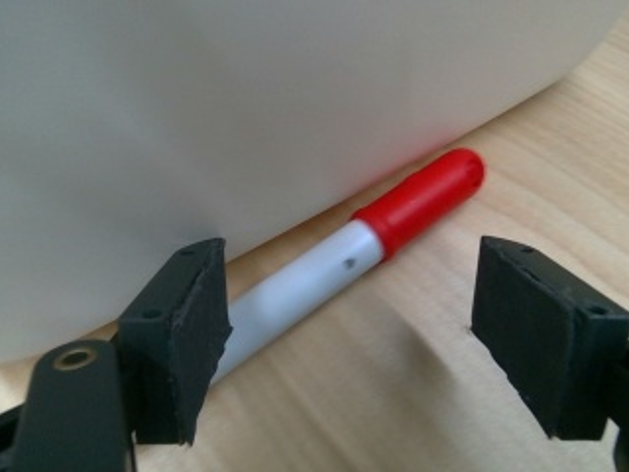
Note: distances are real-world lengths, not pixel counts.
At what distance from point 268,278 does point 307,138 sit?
0.134ft

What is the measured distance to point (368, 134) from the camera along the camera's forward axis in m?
0.105

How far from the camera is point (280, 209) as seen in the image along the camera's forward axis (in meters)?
0.110

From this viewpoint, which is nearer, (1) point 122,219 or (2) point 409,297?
(1) point 122,219

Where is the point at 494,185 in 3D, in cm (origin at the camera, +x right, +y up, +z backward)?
(6.1, 1.7, -14.5)

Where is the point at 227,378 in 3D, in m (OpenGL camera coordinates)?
(-0.023, -0.038, -0.114)

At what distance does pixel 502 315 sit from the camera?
3.36 inches

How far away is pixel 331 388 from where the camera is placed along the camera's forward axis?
0.113 meters

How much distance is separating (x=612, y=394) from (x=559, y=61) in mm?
114

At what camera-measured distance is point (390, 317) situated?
0.123 metres

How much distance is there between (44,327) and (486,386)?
110 millimetres

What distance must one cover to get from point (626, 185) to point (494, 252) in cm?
9.3

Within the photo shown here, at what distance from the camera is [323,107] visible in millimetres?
87

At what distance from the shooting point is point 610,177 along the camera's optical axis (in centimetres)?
14.7

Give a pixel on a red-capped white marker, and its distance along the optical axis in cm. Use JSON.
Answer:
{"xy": [360, 250], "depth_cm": 11.8}

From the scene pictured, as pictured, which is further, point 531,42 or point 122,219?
point 531,42

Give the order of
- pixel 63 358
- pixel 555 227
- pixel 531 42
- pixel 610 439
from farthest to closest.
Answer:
pixel 555 227 > pixel 531 42 > pixel 610 439 > pixel 63 358

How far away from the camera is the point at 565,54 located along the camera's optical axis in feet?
0.448
